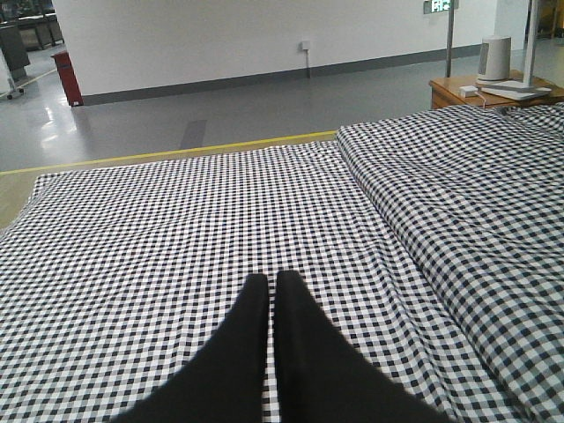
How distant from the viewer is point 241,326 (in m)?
0.088

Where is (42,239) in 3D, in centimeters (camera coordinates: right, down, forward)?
(-57.0, 11.2, 110.1)

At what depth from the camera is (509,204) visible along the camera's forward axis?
0.836 m

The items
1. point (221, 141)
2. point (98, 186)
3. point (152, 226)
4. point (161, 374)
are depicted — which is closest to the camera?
point (161, 374)

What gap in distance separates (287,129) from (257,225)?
222.9 centimetres

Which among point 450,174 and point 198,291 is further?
point 450,174

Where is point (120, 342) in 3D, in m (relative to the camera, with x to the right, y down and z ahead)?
(-0.253, 0.248, 0.739)

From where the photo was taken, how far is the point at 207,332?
736mm

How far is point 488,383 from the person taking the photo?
587mm

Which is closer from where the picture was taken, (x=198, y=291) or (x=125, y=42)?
(x=198, y=291)

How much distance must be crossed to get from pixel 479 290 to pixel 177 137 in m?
2.906

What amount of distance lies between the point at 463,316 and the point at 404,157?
573 millimetres

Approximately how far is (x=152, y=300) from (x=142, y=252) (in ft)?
0.607

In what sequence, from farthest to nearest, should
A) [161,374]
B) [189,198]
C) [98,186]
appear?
[98,186] → [189,198] → [161,374]

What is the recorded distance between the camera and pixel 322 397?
0.210 ft

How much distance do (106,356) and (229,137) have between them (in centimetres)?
256.8

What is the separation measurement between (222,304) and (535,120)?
110.2 centimetres

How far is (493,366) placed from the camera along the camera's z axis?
58.2 cm

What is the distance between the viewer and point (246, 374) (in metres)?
0.071

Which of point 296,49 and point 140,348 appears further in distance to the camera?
point 296,49

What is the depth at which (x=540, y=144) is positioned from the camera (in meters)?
1.045

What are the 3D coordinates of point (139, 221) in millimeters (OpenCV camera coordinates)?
(-337, 70, 1123)

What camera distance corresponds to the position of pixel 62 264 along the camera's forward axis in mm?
980
